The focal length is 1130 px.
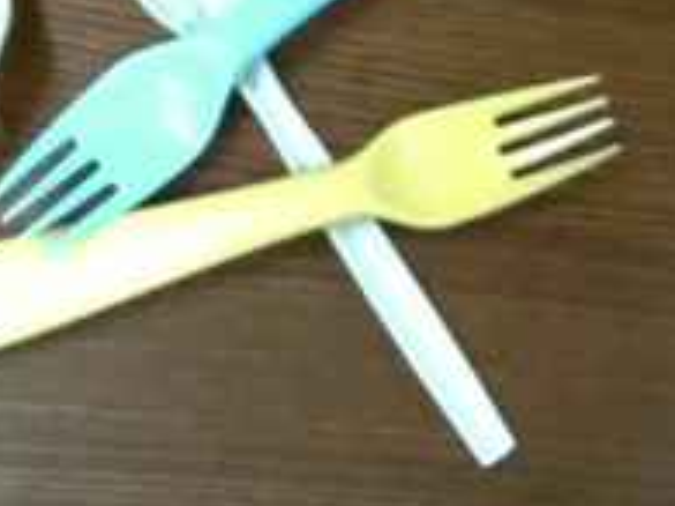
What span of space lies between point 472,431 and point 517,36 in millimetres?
89

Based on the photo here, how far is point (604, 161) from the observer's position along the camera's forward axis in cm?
25.5

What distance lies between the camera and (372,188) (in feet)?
0.791

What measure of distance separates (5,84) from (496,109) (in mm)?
106

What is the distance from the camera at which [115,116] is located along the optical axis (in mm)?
236

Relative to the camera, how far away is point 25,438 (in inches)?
9.36

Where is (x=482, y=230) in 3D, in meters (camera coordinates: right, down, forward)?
(0.032, -0.005, 0.251)

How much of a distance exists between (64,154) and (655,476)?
0.148 metres

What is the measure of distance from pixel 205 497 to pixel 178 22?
100 mm

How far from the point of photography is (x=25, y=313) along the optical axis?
235 mm

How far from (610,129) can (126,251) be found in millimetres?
111

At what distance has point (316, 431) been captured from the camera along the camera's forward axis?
24.2 centimetres

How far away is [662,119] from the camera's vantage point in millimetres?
258

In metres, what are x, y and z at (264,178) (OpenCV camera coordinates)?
(-0.016, -0.016, 0.248)

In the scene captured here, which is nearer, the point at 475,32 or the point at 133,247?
the point at 133,247

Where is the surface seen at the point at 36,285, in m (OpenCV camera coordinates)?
(-0.062, 0.007, 0.235)

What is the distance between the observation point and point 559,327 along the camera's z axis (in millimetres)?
250

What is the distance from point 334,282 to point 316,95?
0.136ft

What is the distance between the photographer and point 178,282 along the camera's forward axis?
245 millimetres
